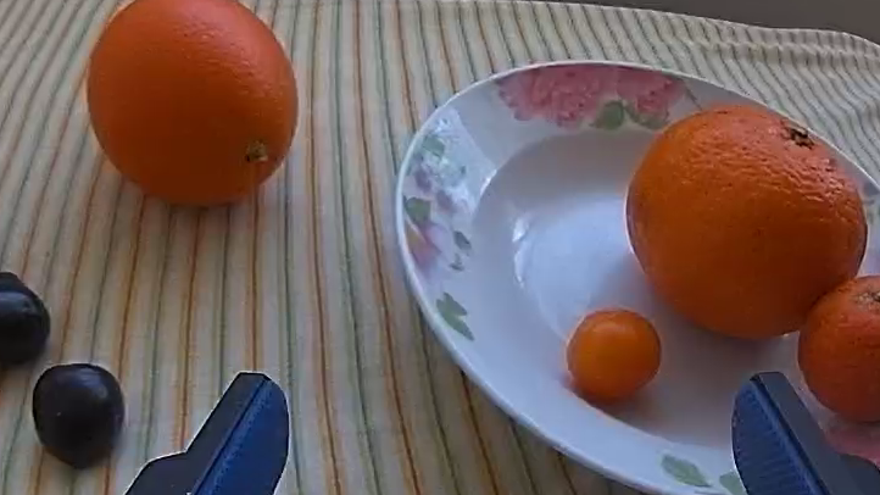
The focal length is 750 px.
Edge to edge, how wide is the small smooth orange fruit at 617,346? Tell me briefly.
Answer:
Just about 0.9in.
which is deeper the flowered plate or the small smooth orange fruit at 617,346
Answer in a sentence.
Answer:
The flowered plate is the more distant one.
